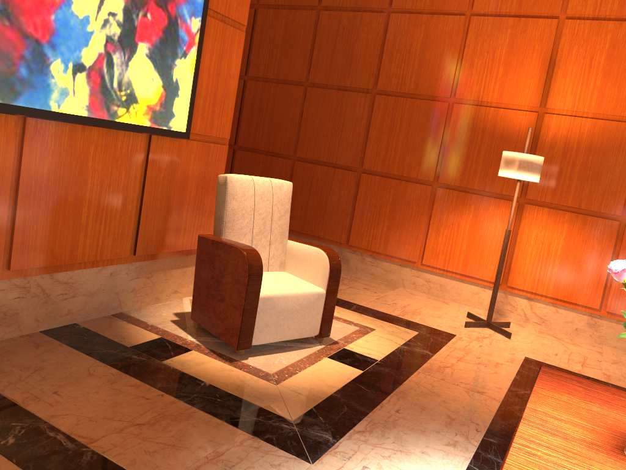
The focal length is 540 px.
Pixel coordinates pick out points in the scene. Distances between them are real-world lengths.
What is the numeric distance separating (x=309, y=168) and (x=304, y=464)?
4006 mm

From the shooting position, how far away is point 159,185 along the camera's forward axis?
3403 mm

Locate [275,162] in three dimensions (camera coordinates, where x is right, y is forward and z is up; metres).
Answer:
(-0.42, 6.04, 0.57)

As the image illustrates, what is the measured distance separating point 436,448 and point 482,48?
374 centimetres

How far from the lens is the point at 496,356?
3.79 metres

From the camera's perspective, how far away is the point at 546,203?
186 inches

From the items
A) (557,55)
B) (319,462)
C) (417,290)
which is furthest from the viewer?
(417,290)

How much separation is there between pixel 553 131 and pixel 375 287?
2.11m

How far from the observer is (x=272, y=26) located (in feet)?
19.7

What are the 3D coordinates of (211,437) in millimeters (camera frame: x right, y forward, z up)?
(-409, 2179, -900)

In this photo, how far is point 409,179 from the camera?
5.32 metres

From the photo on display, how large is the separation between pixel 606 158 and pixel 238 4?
126 inches

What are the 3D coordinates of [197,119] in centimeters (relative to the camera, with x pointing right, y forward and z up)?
(-76, 358, 62)

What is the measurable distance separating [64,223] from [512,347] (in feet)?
10.5

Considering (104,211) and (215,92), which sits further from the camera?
(215,92)

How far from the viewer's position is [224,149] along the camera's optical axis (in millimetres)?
3883

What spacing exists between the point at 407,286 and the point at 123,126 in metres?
3.35

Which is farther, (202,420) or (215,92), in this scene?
(215,92)

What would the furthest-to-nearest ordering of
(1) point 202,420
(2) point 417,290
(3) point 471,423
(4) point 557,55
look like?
1. (2) point 417,290
2. (4) point 557,55
3. (3) point 471,423
4. (1) point 202,420

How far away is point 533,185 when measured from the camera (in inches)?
187

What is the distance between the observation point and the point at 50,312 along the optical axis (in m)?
2.94

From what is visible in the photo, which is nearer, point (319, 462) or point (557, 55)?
point (319, 462)

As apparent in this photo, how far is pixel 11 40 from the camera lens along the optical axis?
2.36 metres
